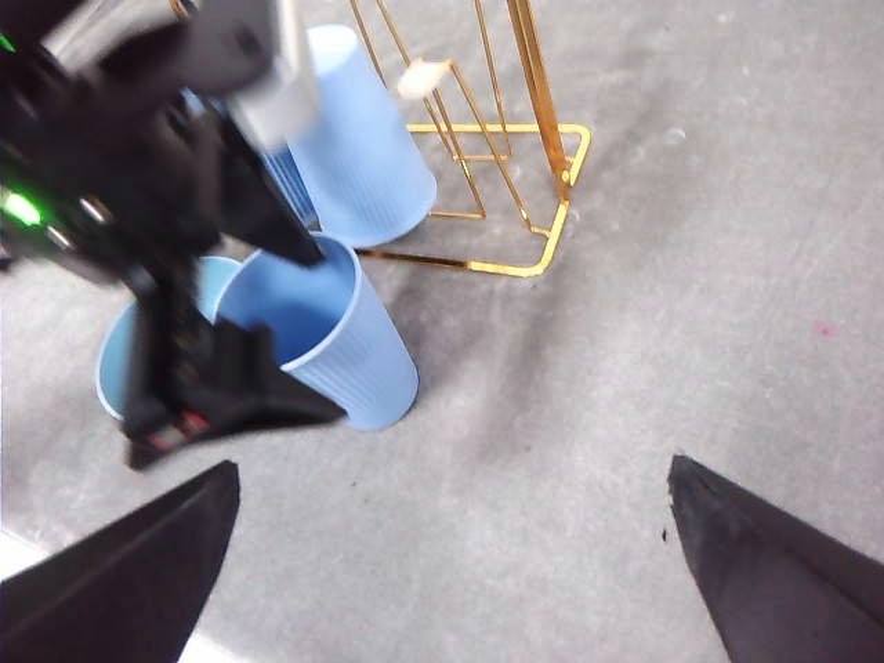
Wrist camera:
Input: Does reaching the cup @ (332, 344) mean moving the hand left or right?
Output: left
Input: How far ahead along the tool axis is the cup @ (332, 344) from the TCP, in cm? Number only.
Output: 15.8
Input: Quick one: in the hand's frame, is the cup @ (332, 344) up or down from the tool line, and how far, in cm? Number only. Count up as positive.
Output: -3.7
